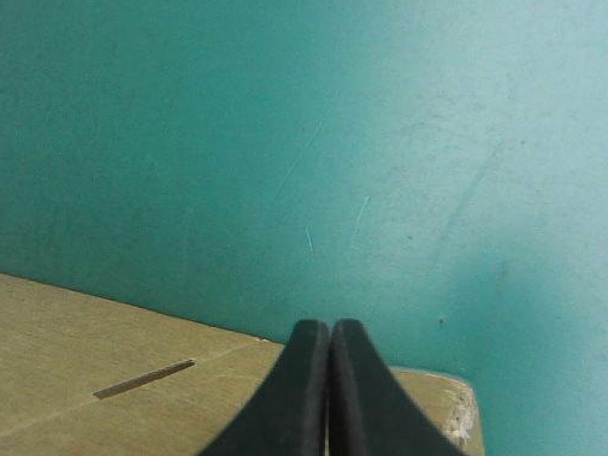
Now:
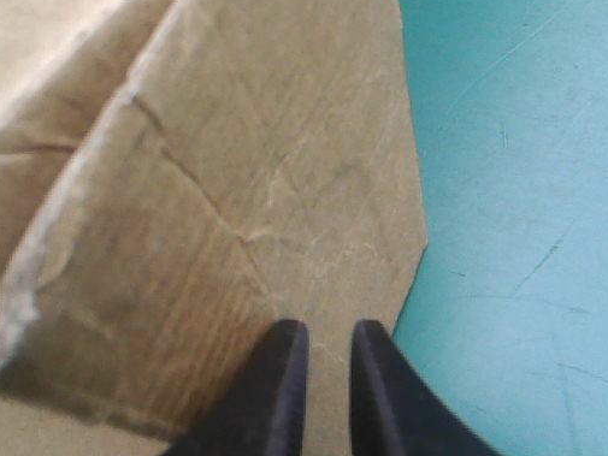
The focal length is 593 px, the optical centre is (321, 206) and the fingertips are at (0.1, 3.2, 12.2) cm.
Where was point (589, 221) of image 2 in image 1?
[386, 305]
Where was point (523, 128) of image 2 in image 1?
[321, 233]
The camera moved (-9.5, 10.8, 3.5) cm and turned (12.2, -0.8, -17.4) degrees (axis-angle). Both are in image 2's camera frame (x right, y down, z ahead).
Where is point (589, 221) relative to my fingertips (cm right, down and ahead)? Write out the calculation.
In image 1: (386, 305)
Lens distortion: small
Corrected for the turn = (386, 305) rotated by (-12.2, 0.8, 17.4) degrees = (344, 458)
Disparity in x = 344 - 589 = -245 px
Pixels from centre = 344 - 321 = 23 px
Depth = (focal length * move right - pixels from centre * move ahead) / disparity = (593 * (-9.5) - 23 * 3.5) / (-245) = (-5633.5 - 80.5) / (-245) = -5714 / (-245) = 23.3 cm
Right of the camera = (x - centre x) * depth / focal length = (589 - 321) * 23.3 / 593 = 10.5 cm
Down from the camera = (y - centre y) * depth / focal length = (221 - 206) * 23.3 / 593 = 0.6 cm
Offset = (right, down, depth) - fingertips = (10.5, 0.6, 23.3) - (0.1, 3.2, 12.2) = (10.4, -2.6, 11.1) cm
Between the fingers? no
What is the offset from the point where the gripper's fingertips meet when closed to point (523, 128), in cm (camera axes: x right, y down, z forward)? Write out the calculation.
In image 1: (321, 233)
Lens distortion: small
Corrected for the turn = (321, 233) rotated by (-12.2, 0.8, 17.4) degrees = (301, 361)
Disparity in y = 361 - 128 = 233 px
Pixels from centre = 361 - 206 = 155 px
Depth = (focal length * move down - pixels from centre * move ahead) / disparity = (593 * 10.8 - 155 * 3.5) / 233 = (6404.4 - 542.5) / 233 = 5861.9 / 233 = 25.2 cm
Right of the camera = (x - centre x) * depth / focal length = (523 - 321) * 25.2 / 593 = 8.6 cm
Down from the camera = (y - centre y) * depth / focal length = (128 - 206) * 25.2 / 593 = -3.3 cm
Offset = (right, down, depth) - fingertips = (8.6, -3.3, 25.2) - (0.1, 3.2, 12.2) = (8.5, -6.5, 13.0) cm
Between the fingers? no
